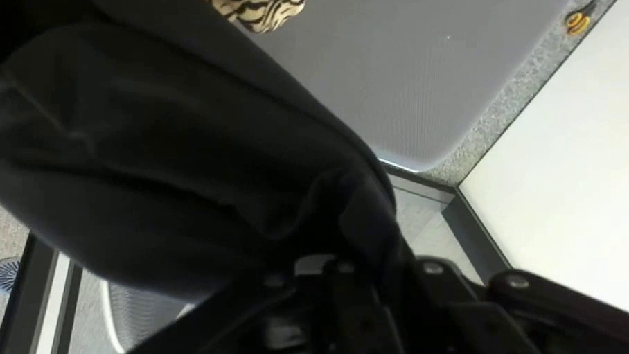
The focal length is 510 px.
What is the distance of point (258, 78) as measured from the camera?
0.148 metres

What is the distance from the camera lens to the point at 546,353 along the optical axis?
11.6cm

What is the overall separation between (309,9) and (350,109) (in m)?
0.172

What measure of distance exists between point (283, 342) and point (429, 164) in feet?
2.593

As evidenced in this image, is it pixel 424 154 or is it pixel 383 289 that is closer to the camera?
pixel 383 289

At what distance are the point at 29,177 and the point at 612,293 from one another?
1.801m

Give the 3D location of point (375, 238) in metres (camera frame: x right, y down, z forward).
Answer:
(0.016, 0.016, 0.137)

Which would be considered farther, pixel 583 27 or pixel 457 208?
pixel 457 208

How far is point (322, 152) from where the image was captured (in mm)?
147

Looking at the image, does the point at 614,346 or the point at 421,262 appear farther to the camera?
the point at 421,262

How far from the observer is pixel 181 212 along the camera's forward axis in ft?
0.497

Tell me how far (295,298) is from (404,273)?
0.109ft

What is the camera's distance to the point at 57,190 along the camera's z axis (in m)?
0.145

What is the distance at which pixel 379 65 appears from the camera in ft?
2.410

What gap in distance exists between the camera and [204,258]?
0.502ft

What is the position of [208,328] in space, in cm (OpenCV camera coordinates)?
(-2.1, 3.1, 10.1)

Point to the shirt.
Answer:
(134, 133)

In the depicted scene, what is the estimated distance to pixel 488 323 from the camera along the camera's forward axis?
0.334 ft
